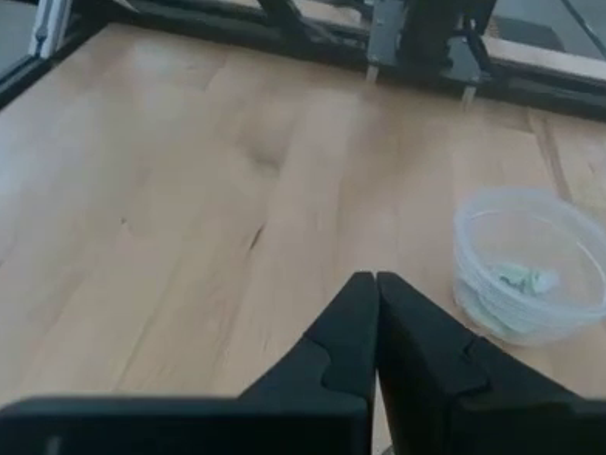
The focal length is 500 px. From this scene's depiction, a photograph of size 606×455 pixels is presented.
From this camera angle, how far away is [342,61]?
549mm

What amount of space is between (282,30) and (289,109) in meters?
0.12

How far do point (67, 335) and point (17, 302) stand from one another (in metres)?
0.04

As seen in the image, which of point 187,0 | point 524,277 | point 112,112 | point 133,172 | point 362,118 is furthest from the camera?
point 187,0

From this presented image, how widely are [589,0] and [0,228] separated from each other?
13.940ft

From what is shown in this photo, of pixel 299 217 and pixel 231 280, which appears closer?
pixel 231 280

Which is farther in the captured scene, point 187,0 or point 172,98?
point 187,0

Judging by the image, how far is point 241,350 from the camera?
27.8 cm

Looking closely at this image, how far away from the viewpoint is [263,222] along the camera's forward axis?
35.5cm

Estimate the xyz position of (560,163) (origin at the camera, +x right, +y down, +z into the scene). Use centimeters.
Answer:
(24.6, -6.1, 46.6)

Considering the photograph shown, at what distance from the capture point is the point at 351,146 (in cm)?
44.1

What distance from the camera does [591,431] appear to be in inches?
1.39

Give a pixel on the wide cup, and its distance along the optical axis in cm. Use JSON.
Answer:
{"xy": [543, 268], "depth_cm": 34.2}

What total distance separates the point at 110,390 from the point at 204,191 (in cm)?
16.2

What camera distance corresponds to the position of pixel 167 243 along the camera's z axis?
32.9 cm

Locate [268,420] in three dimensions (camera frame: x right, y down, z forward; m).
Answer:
(-0.002, 0.013, 0.035)

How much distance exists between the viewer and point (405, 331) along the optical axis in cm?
8.2

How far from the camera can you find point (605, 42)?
2.98 m
